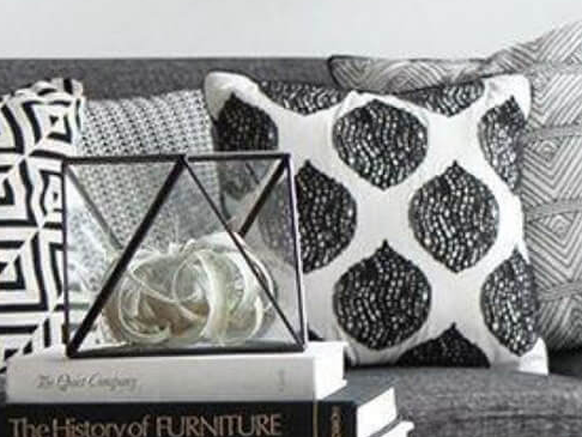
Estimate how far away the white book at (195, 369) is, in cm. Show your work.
Edges: (5, 382), (345, 371)
Actual span ≈ 22.2 cm
Apparent span = √((345 − 5)² + (382 − 371)²) = 340 px
Focal length ≈ 2350 px
Distance from the camera = focal length × actual span ÷ apparent span = 2350 × 22.2 ÷ 340 = 153.4 cm
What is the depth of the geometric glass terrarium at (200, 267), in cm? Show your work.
Edges: (64, 250), (299, 250)
Actual span ≈ 15.9 cm
Apparent span = 299 − 64 = 235 px
Distance from the camera = focal length × actual span ÷ apparent span = 2350 × 15.9 ÷ 235 = 159.0 cm
